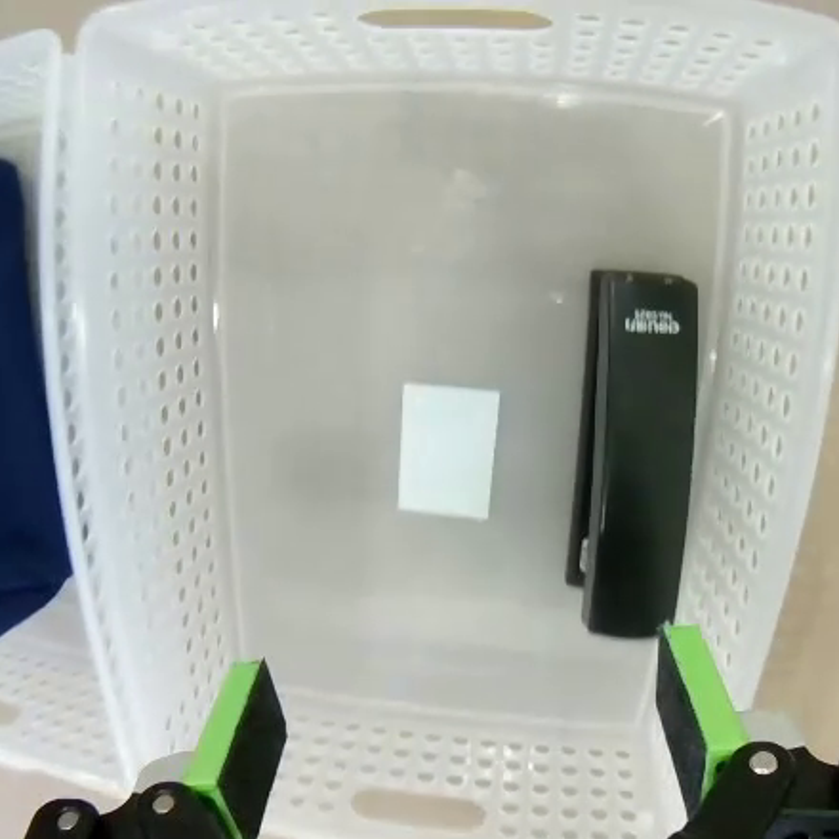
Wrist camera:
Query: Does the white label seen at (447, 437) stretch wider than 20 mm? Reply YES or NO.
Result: YES
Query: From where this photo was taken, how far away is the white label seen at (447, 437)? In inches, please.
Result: 10.2
